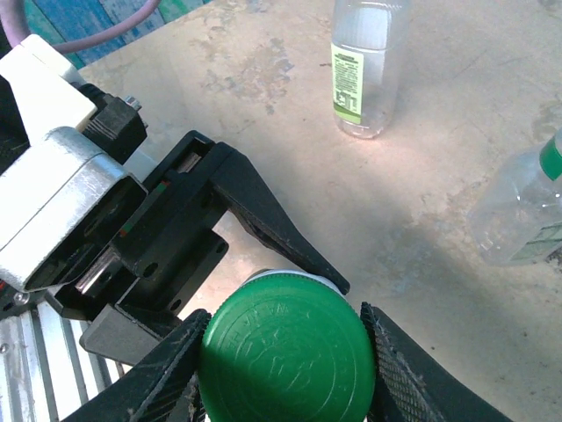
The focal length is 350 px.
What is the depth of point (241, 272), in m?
0.34
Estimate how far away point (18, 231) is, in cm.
8.8
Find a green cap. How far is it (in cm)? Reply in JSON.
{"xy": [287, 352], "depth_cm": 7.6}
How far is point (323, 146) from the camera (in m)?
0.40
